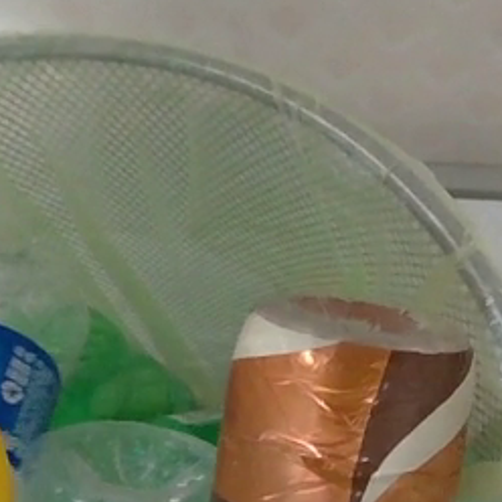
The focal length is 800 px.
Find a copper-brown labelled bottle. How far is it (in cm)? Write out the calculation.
Position in the image: (345, 480)
Edge pixels: (217, 461), (455, 499)
Span in pixels = sqrt((455 - 217)^2 + (499 - 461)^2) = 241 px
Physical span: about 5.5 cm
Distance = focal length * physical span / span in pixels = 800 * 5.5 / 241 = 18.3 cm
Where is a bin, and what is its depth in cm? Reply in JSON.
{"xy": [173, 65], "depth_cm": 23.4}
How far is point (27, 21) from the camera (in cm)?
47.5
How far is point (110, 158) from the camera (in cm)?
26.2
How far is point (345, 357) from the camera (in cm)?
17.1
